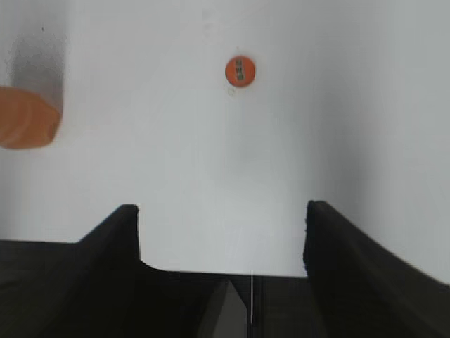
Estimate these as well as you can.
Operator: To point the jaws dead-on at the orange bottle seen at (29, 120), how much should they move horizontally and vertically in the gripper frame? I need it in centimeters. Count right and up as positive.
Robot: (-16.6, -2.4)
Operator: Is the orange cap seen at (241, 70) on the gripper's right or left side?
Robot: right
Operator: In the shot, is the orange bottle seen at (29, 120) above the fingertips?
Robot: yes
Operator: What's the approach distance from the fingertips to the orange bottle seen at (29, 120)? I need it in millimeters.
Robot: 195
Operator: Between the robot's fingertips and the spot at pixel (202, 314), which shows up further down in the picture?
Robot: the spot at pixel (202, 314)
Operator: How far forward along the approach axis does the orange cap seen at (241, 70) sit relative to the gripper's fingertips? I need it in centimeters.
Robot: 21.0
